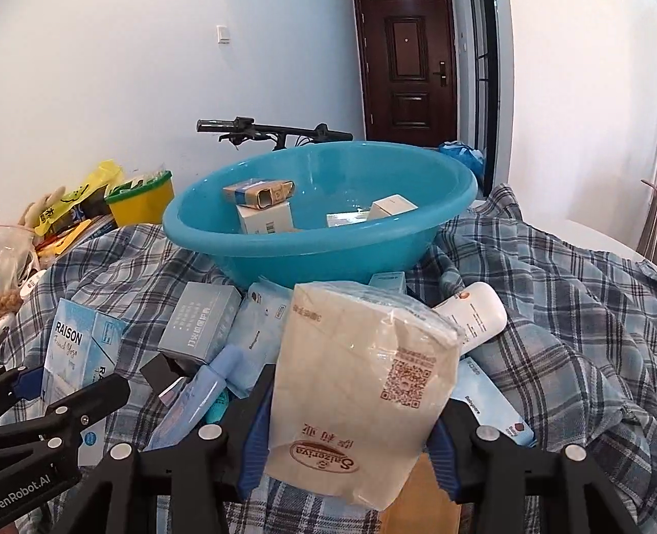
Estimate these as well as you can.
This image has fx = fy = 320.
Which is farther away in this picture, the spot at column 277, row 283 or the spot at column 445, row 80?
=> The spot at column 445, row 80.
